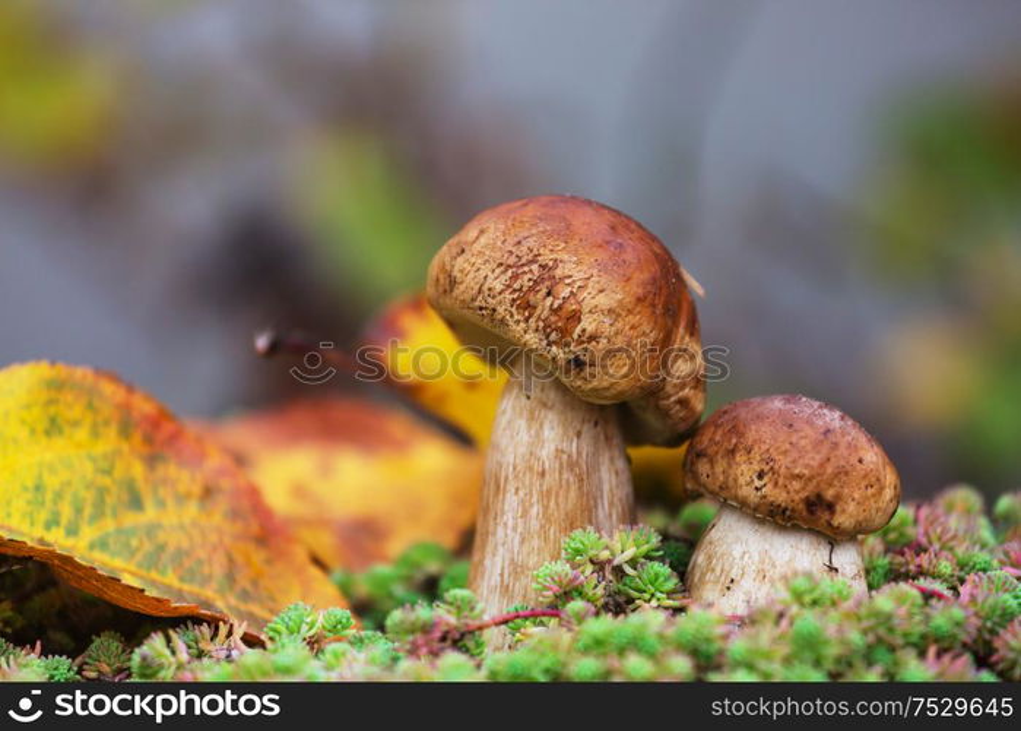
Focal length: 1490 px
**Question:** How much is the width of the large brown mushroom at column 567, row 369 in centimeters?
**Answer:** 6.2 centimeters

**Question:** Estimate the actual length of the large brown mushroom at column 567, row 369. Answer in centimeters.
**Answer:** Roughly 10.0 centimeters at its longest.

